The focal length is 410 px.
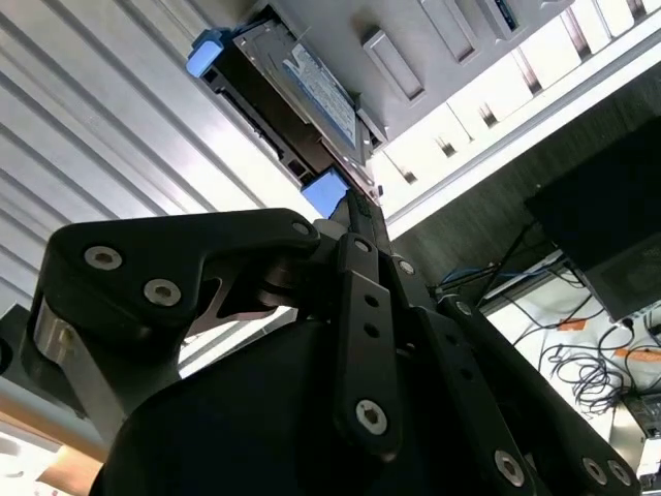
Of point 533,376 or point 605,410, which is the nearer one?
point 533,376

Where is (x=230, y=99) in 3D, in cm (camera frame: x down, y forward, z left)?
(-6.4, 17.9, 4.3)

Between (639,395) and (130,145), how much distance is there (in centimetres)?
192.5

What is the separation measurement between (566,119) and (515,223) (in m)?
1.067

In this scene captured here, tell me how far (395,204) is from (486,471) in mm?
321

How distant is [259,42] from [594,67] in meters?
0.265

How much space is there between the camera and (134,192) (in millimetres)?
374

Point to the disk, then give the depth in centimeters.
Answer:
(294, 98), 18.4 centimeters

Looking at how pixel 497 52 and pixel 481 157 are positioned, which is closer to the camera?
pixel 497 52

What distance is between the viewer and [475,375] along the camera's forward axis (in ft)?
0.286

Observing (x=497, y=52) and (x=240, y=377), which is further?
(x=497, y=52)

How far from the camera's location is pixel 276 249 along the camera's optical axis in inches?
4.16

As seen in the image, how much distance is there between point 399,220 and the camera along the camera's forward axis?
15.10 inches

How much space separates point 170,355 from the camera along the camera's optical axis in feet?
0.258

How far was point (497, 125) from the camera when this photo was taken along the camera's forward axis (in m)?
0.334

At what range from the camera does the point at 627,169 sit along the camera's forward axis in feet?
3.492

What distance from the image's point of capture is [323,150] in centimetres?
19.0

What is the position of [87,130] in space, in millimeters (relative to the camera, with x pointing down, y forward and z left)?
(-97, 344, 205)
